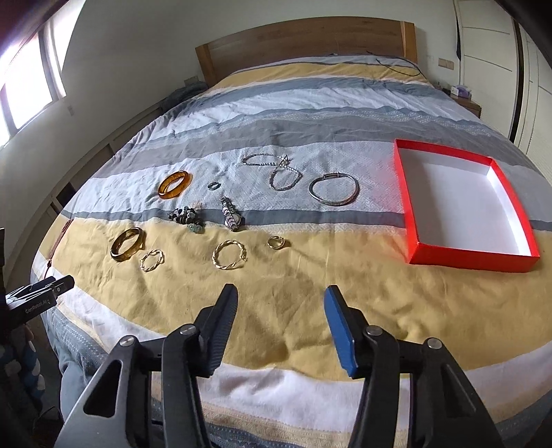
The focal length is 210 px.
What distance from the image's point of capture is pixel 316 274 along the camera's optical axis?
0.689 feet

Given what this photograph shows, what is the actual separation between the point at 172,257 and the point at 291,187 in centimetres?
19.5

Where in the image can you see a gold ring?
[276, 242]

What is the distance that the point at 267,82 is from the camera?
105.0 centimetres

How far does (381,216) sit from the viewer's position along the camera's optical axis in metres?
0.241

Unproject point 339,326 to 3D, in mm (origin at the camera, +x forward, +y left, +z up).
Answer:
(82, -25, -39)

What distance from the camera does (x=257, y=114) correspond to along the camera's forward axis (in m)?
0.581

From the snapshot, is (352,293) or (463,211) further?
(463,211)

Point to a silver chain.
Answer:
(273, 162)

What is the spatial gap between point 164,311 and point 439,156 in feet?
1.496

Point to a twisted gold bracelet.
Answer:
(229, 258)

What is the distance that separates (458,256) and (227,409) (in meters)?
0.255

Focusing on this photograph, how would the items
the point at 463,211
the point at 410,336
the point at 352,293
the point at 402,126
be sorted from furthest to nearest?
1. the point at 402,126
2. the point at 463,211
3. the point at 352,293
4. the point at 410,336

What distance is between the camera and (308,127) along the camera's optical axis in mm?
440

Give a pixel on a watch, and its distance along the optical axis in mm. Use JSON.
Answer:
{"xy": [231, 213], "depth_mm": 292}

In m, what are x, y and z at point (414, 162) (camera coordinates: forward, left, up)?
(0.289, -0.222, 0.122)

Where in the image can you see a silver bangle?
(334, 189)

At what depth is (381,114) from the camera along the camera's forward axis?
0.449 metres

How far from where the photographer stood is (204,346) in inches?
2.62

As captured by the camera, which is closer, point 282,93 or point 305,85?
point 282,93

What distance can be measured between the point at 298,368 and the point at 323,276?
9.3 cm

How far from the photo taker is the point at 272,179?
33.0 cm

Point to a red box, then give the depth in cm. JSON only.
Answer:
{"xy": [462, 200], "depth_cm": 22.5}
